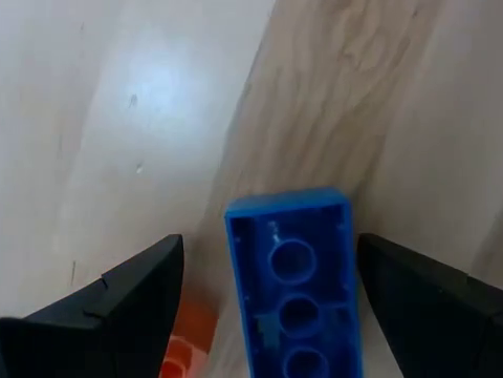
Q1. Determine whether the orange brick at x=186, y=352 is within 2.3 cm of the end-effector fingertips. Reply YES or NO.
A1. NO.

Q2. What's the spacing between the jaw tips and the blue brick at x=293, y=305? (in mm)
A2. 20 mm.

